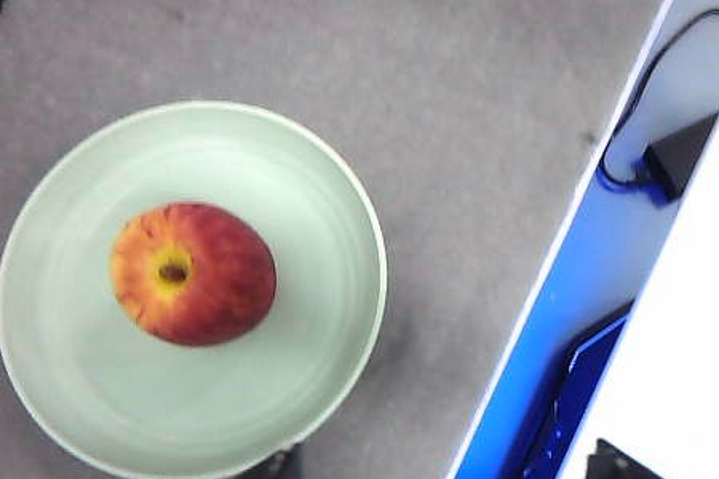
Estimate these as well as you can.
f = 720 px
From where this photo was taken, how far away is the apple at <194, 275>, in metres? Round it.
~0.33 metres
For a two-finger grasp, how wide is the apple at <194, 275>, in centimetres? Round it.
~8 centimetres
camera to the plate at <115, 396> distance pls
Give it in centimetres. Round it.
~38 centimetres
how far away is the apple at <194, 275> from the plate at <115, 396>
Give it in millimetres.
~97 millimetres
